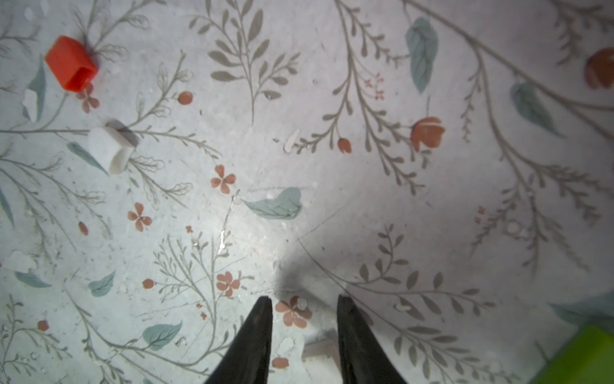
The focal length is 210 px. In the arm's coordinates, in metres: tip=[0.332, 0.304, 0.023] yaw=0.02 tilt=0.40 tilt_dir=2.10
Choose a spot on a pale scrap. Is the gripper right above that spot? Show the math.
Pale scrap: at (318, 351)
Spot straight below the gripper: (308, 301)
Error right in the picture ~ 0.005 m
Error up in the picture ~ -0.024 m
Picture right, in the arm's axes = (cos(yaw), sin(yaw)) = (cos(0.02), sin(0.02)) = (1.000, 0.020)
Picture up, in the arm's axes = (-sin(yaw), cos(yaw)) = (-0.020, 1.000)
Move = error right * picture right + error up * picture up = 0.005 * (1.000, 0.020) + (-0.024) * (-0.020, 1.000) = (0.005, -0.024) m
Goal = tip + move = (0.332, 0.304) + (0.005, -0.024) = (0.337, 0.280) m
Distance to move = sqrt(0.005**2 + (-0.024)**2) = 0.025 m
Lined up (within 0.02 m)? 0.025 >= 0.02, so no
